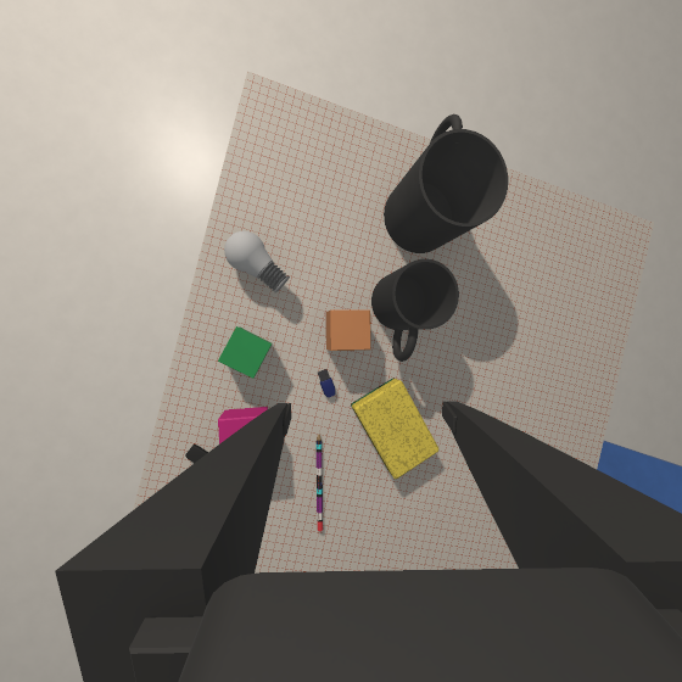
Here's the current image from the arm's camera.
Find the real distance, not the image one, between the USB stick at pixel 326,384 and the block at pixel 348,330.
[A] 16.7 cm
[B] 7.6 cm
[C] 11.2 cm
B
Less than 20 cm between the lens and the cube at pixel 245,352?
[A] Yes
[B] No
B
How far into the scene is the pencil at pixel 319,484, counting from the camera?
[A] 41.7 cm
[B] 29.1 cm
A
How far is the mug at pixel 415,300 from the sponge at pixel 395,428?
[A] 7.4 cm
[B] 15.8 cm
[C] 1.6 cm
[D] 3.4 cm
B
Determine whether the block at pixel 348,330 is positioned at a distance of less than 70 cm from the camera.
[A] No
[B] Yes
B
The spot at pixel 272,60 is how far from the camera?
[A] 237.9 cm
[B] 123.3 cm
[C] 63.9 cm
B
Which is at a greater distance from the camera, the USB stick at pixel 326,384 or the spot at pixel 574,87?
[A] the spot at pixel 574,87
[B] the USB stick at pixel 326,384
A
